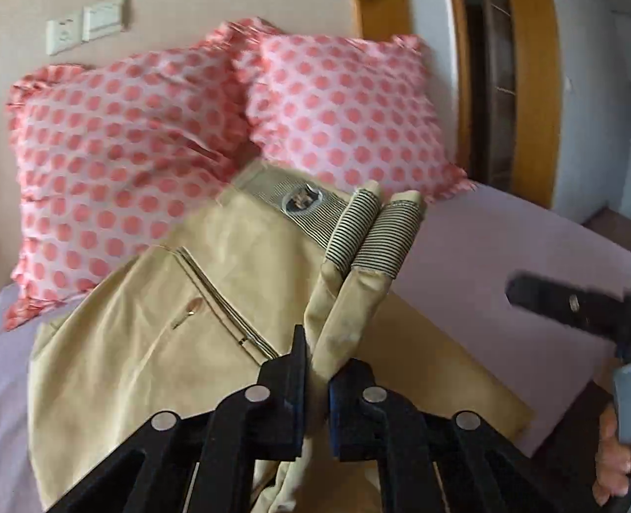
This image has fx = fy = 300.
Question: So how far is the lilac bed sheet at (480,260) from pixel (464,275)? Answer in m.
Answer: 0.053 metres

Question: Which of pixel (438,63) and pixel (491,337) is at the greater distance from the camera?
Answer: pixel (438,63)

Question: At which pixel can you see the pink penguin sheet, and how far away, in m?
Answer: not in frame

